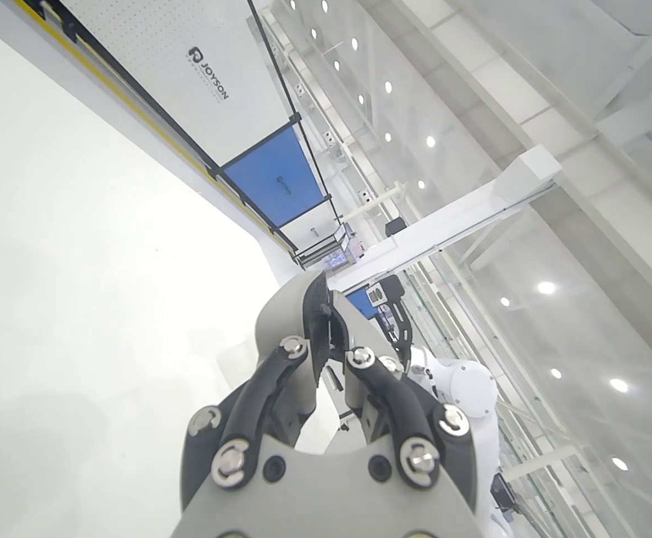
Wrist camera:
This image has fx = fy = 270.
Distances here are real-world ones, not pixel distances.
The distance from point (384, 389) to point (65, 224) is 29.9 centimetres.
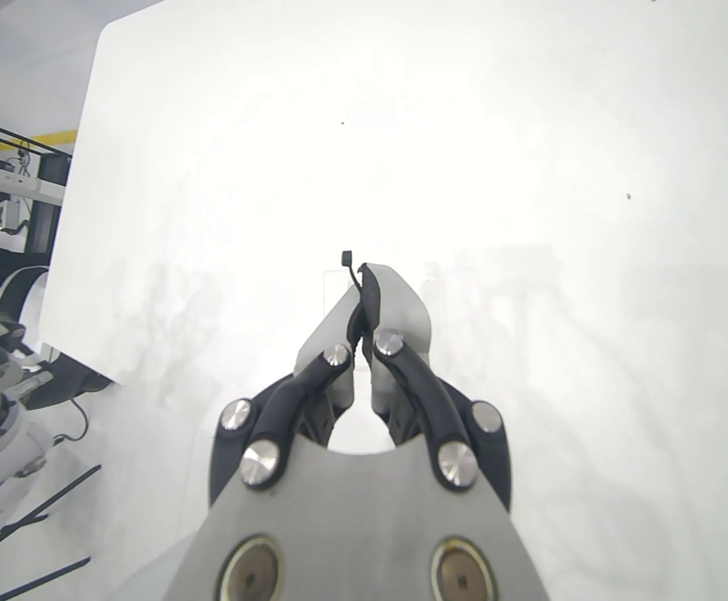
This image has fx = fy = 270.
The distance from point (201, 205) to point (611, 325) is 43.6 centimetres.
